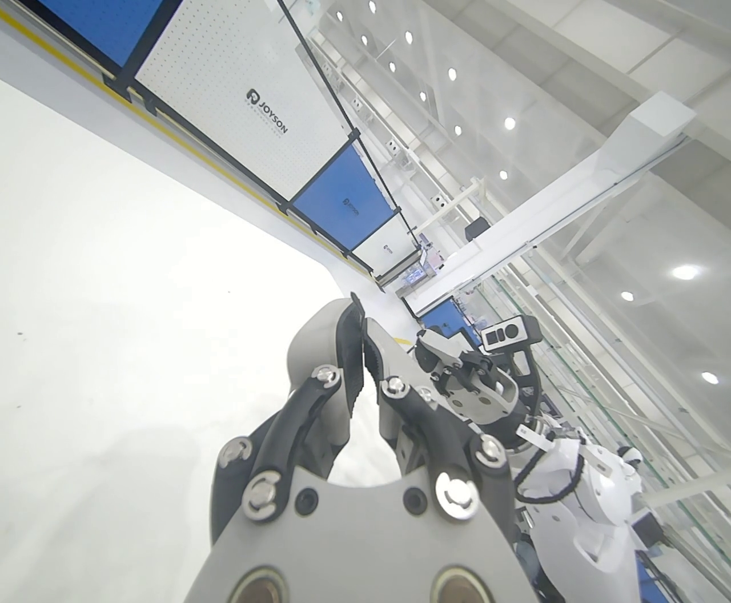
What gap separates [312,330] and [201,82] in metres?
2.331

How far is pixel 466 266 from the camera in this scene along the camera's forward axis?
10.759ft

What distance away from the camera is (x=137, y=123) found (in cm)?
152.6

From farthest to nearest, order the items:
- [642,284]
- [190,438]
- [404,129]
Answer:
1. [404,129]
2. [642,284]
3. [190,438]

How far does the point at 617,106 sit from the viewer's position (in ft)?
7.852

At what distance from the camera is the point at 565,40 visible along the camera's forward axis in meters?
2.376

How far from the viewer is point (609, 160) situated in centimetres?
231.5

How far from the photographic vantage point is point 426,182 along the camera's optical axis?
4821 mm

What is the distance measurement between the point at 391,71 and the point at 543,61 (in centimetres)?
320.0

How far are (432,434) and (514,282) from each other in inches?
223.01

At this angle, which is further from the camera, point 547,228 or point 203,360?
point 547,228

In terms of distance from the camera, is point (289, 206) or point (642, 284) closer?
point (289, 206)

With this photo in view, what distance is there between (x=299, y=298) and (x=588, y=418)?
6.152 metres

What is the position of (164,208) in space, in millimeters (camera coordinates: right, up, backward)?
(-263, 150, -349)

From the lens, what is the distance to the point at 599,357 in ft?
14.447

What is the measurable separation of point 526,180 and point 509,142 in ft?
1.958

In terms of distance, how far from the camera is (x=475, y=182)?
423.8 centimetres

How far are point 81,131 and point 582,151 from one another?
4193 mm

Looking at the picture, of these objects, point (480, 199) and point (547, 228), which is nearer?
point (547, 228)

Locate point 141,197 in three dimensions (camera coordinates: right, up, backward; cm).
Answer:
(-27.6, 15.5, -32.7)

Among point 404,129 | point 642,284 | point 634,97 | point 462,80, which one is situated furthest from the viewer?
point 404,129

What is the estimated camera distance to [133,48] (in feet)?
4.588

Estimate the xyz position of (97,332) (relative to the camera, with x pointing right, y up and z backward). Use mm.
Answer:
(-209, -11, -204)
